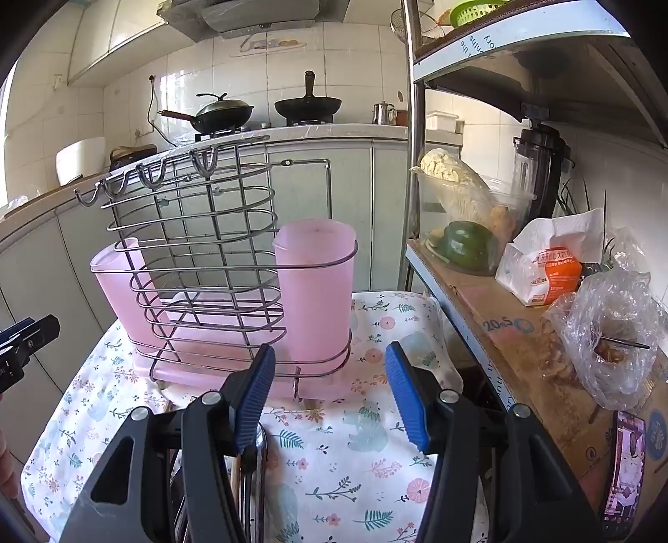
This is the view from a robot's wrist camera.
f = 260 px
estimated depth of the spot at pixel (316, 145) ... 830 millimetres
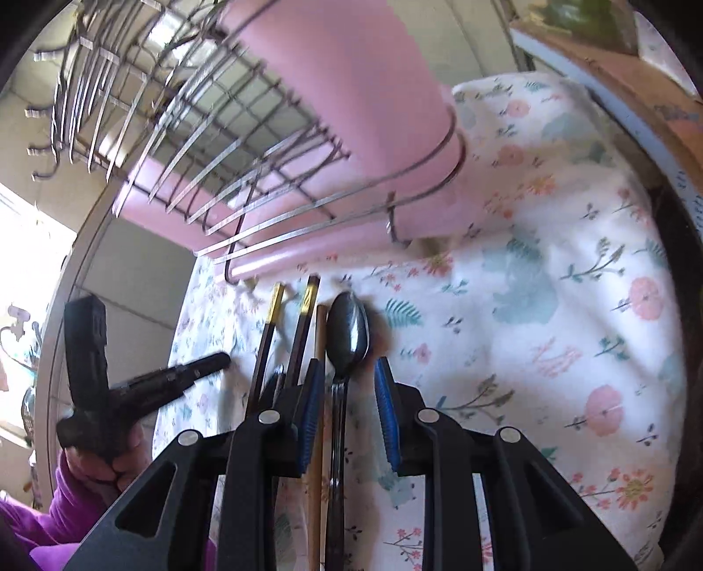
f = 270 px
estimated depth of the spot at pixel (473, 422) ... 110 millimetres
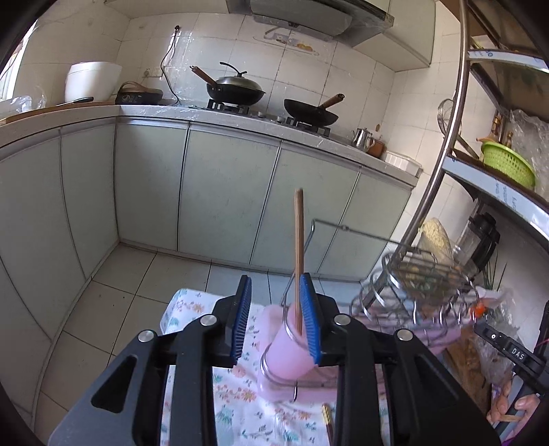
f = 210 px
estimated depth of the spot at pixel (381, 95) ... 1186 millimetres
